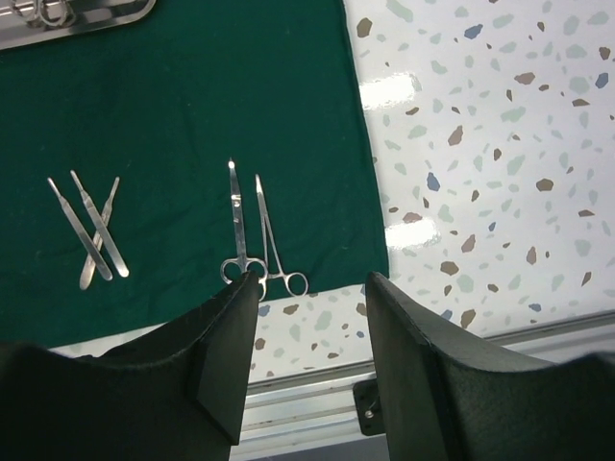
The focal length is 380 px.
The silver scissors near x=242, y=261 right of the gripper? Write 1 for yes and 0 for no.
0
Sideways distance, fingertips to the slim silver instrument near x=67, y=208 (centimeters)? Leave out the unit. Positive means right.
-26.7
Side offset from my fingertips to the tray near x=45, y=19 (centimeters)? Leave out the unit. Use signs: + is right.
-26.3
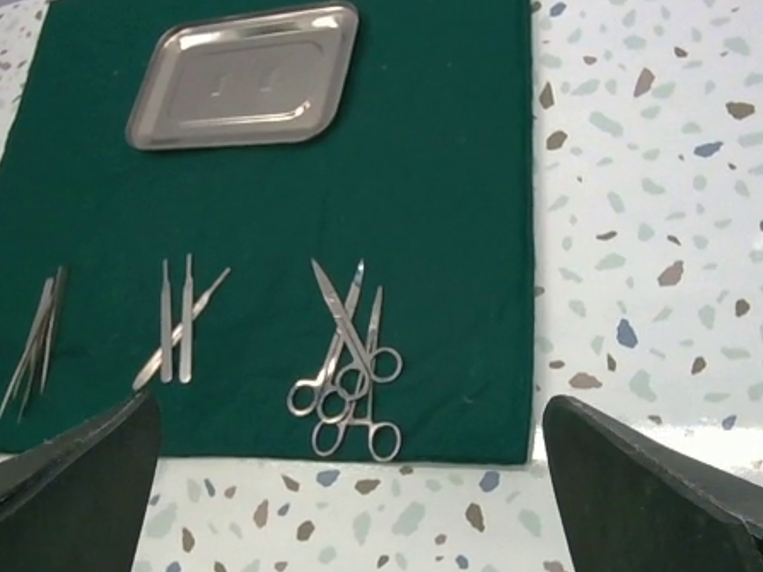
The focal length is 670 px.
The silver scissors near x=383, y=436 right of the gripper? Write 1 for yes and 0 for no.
1
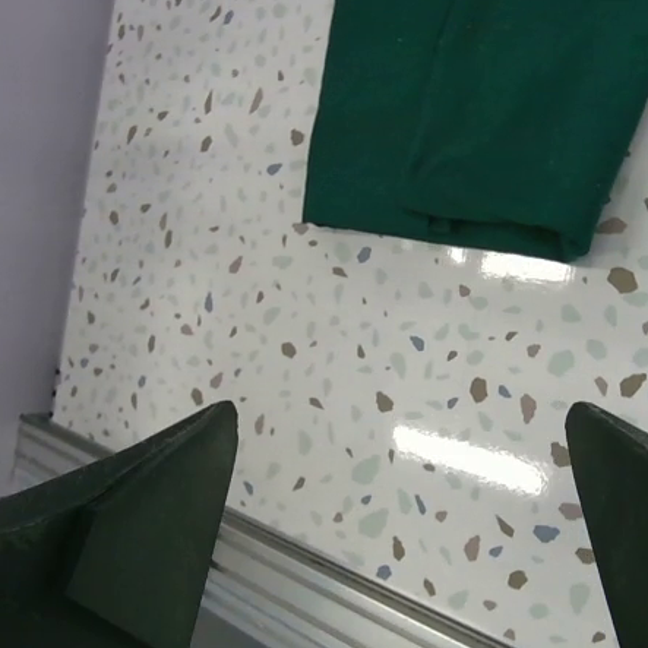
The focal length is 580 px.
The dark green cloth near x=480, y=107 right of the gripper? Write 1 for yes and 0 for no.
1
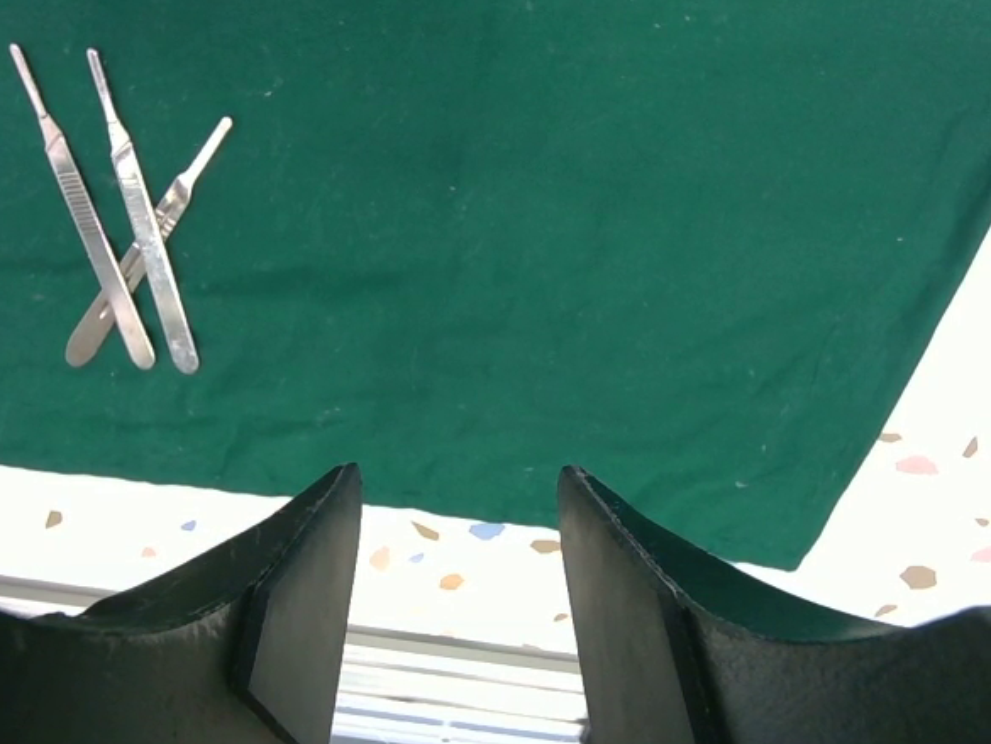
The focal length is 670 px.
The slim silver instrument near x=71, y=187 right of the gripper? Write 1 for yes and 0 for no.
0
